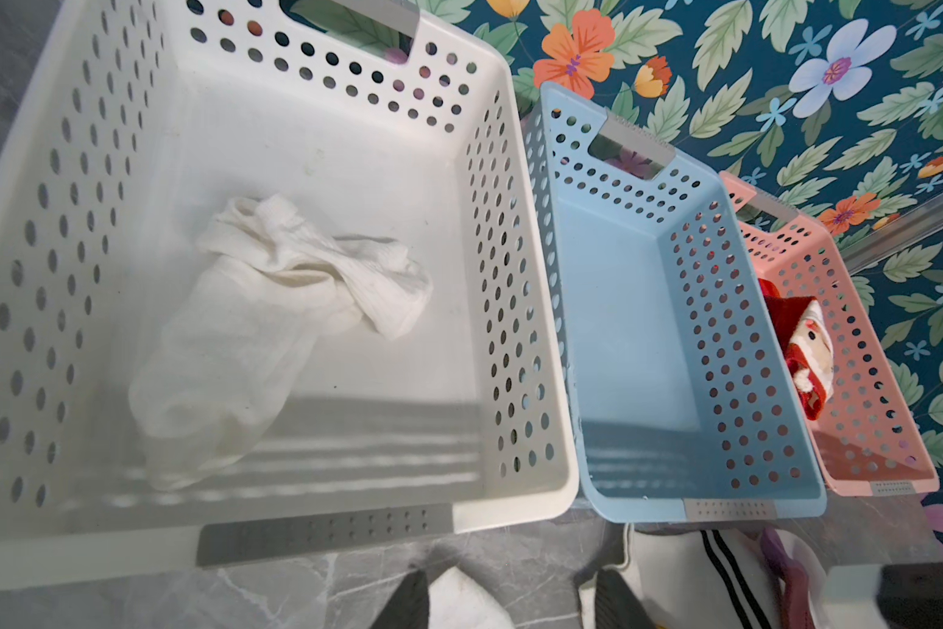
1. Quick one: is the blue basket at (687, 414) farther from the lens than the white basket at (423, 424), or closer?
Farther
2. Which horizontal direction does the blue basket at (687, 414) take toward the white basket at (423, 424) in this image, right or left?
Left
